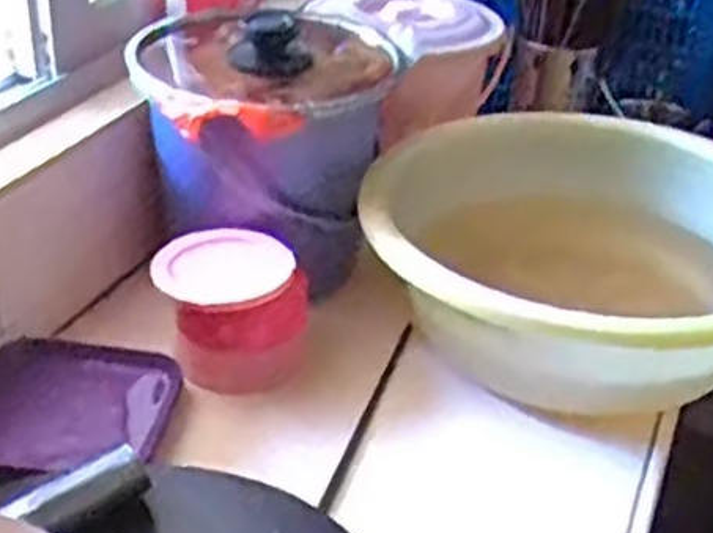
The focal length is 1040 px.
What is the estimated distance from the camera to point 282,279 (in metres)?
0.816

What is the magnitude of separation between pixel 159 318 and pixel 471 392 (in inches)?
10.44

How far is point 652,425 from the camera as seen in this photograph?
0.796 meters

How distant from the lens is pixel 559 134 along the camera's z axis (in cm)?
97.1

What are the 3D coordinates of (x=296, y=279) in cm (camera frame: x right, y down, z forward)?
(-4.8, 1.0, 82.8)

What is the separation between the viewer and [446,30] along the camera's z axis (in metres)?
1.050

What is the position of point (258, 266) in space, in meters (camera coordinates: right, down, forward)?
(-0.076, 0.000, 0.814)

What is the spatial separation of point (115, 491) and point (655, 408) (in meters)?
0.409

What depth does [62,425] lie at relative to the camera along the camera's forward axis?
753mm

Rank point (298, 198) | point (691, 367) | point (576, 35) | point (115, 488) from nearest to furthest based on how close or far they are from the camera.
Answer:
point (115, 488), point (691, 367), point (298, 198), point (576, 35)

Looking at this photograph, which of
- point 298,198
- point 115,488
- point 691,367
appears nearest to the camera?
point 115,488

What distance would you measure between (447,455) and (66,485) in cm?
32.1

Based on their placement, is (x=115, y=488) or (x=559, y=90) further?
(x=559, y=90)

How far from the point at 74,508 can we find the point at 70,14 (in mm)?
437

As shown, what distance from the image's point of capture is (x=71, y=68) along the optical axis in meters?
0.877

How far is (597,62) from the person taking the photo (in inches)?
43.39

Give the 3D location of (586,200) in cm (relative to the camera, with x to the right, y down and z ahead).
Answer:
(22.1, -6.3, 99.6)

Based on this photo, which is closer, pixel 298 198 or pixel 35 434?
pixel 35 434

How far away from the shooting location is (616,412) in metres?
0.794

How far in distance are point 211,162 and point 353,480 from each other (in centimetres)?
27.8

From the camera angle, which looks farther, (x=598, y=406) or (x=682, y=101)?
(x=682, y=101)

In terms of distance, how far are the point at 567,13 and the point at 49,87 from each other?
51.6cm

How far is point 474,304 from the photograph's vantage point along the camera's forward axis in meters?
0.717
